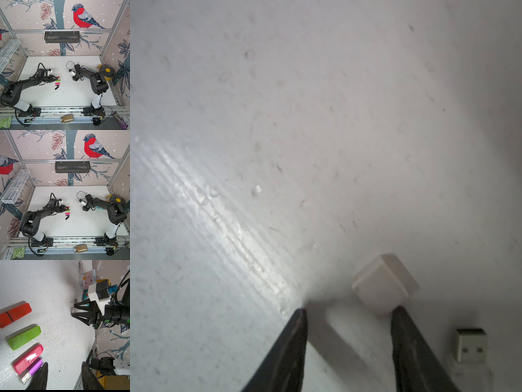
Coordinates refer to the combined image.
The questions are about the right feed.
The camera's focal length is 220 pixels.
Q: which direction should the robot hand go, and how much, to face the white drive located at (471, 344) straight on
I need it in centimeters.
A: Right 5 cm, then down 1 cm.
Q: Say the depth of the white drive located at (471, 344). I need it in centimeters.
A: Approximately 9 cm.
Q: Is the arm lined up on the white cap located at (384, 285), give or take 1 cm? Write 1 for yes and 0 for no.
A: 0
